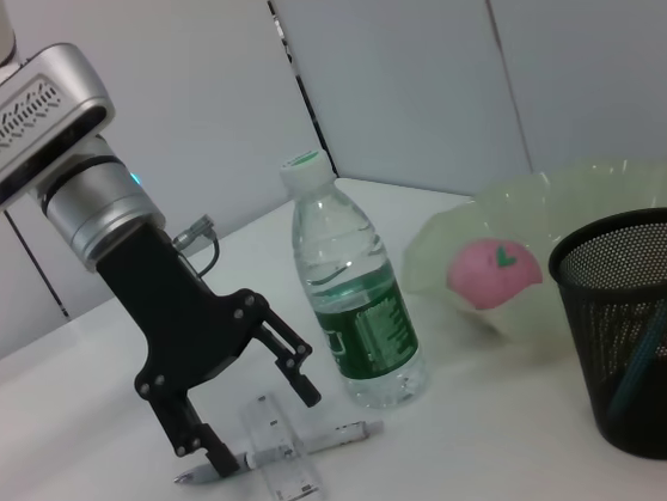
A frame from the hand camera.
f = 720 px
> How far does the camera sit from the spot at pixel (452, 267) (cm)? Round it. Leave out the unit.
53
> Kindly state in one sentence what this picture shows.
The picture shows a robotic gripper above a white table that holds a water bottle, a pen, a clear ruler, a pale green bowl containing a pink object, and a black mesh container.
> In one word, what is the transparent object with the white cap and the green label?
Bottle
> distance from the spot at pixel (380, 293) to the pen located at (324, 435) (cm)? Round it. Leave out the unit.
10
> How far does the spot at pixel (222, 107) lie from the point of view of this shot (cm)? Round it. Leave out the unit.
95
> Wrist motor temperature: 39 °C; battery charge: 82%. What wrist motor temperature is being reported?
The reported wrist motor temperature is 39 °C.
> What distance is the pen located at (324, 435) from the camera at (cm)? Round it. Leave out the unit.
48
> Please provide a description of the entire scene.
A silver and black robotic gripper extends over a white tabletop, where a pen and a clear ruler lie beneath its fingers. A water bottle with a green label stands nearby, and a pale green bowl with a scalloped rim holds a pink object with a green mark. A black mesh container stands at the right, and light grey panels form the background.
